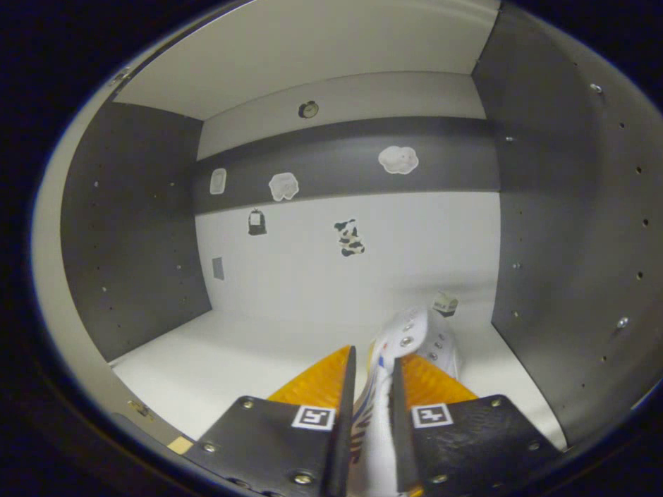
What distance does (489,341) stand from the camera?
214 mm

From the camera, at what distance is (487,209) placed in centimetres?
23.6

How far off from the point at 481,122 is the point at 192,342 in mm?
566

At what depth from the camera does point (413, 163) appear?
0.257 meters

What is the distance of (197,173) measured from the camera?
1.196 ft

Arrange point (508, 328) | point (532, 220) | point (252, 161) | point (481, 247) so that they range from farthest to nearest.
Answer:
1. point (252, 161)
2. point (481, 247)
3. point (508, 328)
4. point (532, 220)

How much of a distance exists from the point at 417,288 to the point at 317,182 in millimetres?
215

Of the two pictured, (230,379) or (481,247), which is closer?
(230,379)

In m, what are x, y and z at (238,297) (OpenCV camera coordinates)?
(-0.174, 0.098, 0.382)

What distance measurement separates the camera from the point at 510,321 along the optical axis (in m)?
0.193

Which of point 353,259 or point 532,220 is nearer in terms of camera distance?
point 532,220

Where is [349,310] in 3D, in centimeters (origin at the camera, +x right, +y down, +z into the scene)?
(2.4, 10.3, 32.0)

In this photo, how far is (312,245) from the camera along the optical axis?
0.319 m

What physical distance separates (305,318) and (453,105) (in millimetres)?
431

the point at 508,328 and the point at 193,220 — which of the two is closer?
the point at 508,328

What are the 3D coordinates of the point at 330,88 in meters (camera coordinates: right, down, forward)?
(-0.017, -0.282, 0.270)

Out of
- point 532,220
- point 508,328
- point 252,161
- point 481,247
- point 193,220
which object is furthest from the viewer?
point 193,220

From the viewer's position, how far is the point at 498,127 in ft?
0.597

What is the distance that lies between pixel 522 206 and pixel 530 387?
21.3cm

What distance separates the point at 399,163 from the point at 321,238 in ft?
0.511

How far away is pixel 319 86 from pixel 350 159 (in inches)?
6.62

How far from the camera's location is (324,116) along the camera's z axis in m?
0.281

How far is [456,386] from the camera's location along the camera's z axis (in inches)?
3.08
